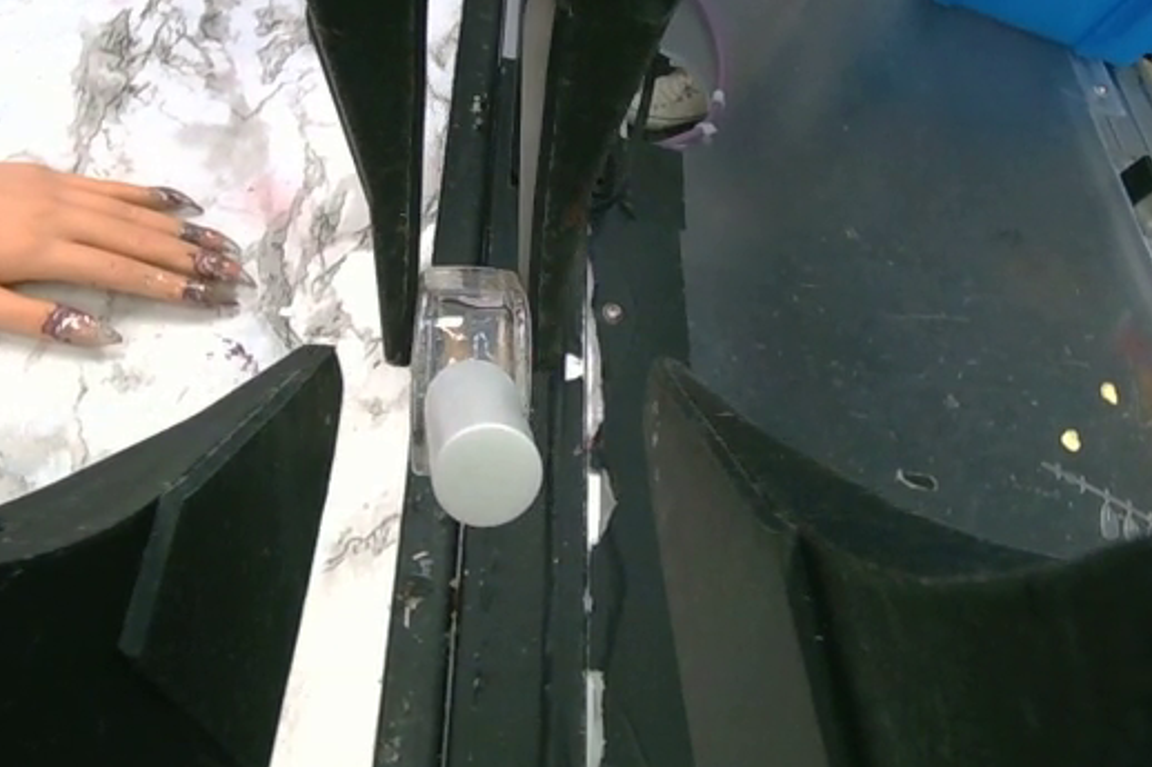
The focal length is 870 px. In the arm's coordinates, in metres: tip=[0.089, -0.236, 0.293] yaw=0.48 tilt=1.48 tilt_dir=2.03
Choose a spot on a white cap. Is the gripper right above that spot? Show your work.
White cap: pixel (488, 472)
Going straight down, the gripper lands at: (484, 382)
Offset right in the picture ≈ -0.004 m
Offset up in the picture ≈ -0.024 m
Picture right, in the arm's axes = (cos(yaw), sin(yaw)) = (cos(0.48), sin(0.48)) = (0.887, 0.462)
Picture up, in the arm's axes = (-sin(yaw), cos(yaw)) = (-0.462, 0.887)
Move = offset right × picture right + offset up × picture up = -0.004 × (0.887, 0.462) + (-0.024) × (-0.462, 0.887) = (0.008, -0.023) m
Target = tip + move = (0.089, -0.236) + (0.008, -0.023) = (0.097, -0.259) m
Distance to move = √(0.008² + (-0.023)²) = 0.024 m
Lined up (within 0.02 m)? 0.024 ≥ 0.02, so no
